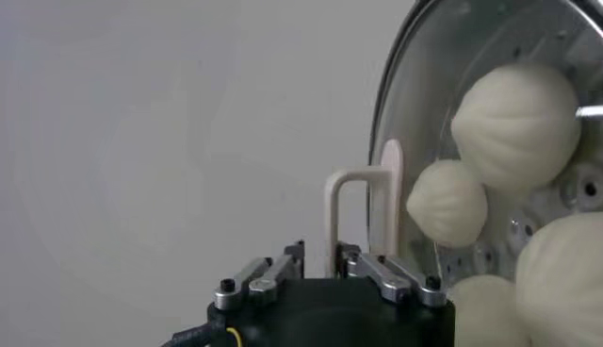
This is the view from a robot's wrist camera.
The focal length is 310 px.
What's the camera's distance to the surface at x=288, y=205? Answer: 21.3 inches
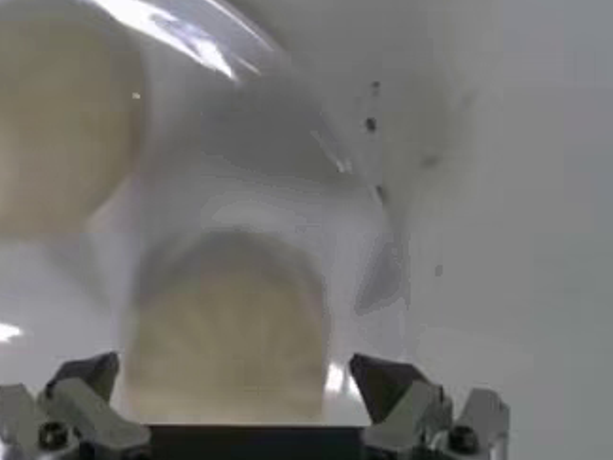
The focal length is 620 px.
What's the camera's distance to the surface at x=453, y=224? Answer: 11.3 inches
